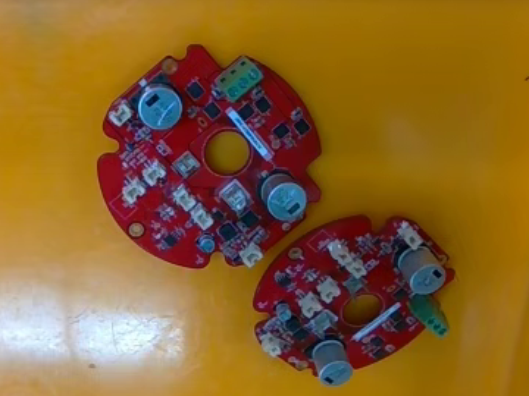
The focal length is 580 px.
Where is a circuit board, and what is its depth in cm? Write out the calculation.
Pixel: (159, 182)
Endpoints: (130, 235), (286, 84)
Apparent span = sqrt((286 - 130)^2 + (235 - 84)^2) = 217 px
Actual span: about 9.1 cm
Distance = focal length * actual span / apparent span = 580 * 9.1 / 217 = 24.3 cm
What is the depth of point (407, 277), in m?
0.25
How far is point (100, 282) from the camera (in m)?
0.27
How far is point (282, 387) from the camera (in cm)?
29.6
